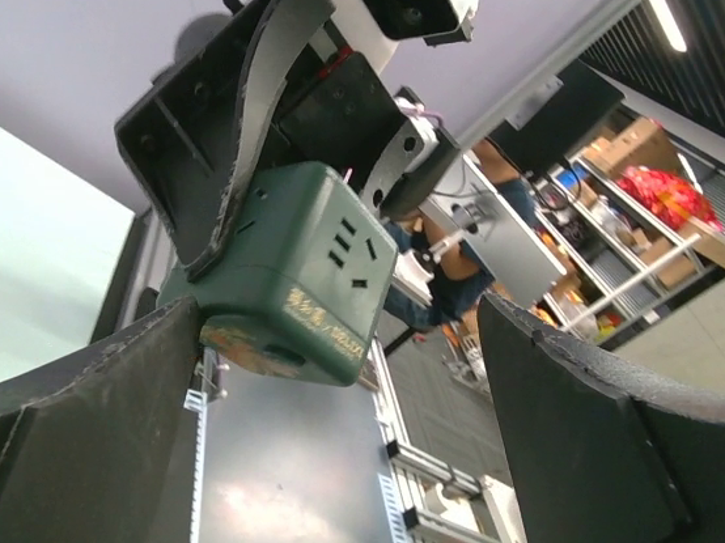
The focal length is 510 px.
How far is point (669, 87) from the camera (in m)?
4.438
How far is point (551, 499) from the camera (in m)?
0.097
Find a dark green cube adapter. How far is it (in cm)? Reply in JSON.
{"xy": [295, 291], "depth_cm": 13.2}
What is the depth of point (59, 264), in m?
0.624
